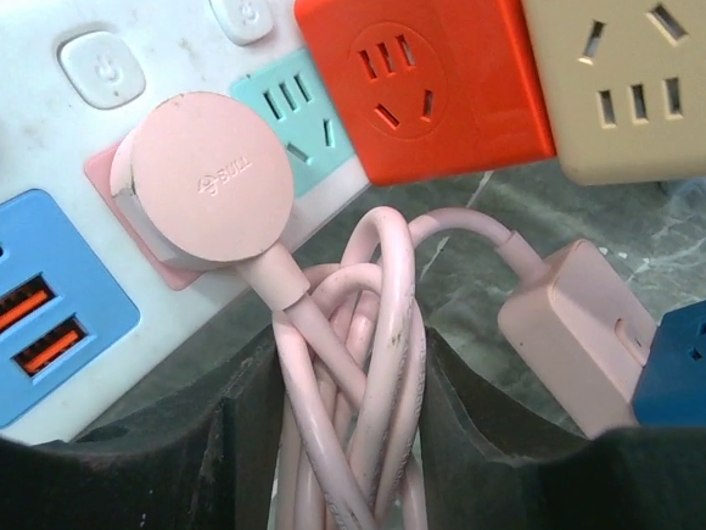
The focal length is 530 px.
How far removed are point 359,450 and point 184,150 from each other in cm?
7.5

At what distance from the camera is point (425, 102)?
0.444ft

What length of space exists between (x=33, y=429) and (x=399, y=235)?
0.280ft

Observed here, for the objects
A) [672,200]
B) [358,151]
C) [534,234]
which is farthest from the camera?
[672,200]

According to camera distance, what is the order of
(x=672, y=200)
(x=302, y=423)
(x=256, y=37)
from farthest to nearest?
(x=672, y=200)
(x=256, y=37)
(x=302, y=423)

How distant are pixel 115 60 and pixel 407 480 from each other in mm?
119

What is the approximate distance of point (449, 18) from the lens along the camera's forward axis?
0.118 metres

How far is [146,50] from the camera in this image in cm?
12.2

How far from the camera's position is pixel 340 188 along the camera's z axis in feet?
0.521

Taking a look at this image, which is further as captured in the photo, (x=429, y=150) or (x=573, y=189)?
(x=573, y=189)

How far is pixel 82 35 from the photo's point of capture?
11.4cm

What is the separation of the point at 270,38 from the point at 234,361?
85mm

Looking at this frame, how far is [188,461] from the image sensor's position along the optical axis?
0.065 metres

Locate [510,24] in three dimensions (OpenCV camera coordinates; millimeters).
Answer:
(34, -51, 111)

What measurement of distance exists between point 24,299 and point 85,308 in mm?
11

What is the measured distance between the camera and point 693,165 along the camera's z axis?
0.350ft

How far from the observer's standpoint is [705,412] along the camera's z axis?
0.150 meters

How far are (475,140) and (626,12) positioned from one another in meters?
0.045

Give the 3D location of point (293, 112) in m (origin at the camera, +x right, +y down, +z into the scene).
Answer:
(-0.016, -0.041, 0.145)

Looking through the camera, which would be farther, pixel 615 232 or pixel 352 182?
pixel 615 232

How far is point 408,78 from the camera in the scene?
0.133m

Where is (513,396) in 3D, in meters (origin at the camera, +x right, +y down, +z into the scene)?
(0.071, 0.058, 0.230)

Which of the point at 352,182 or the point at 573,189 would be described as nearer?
the point at 352,182
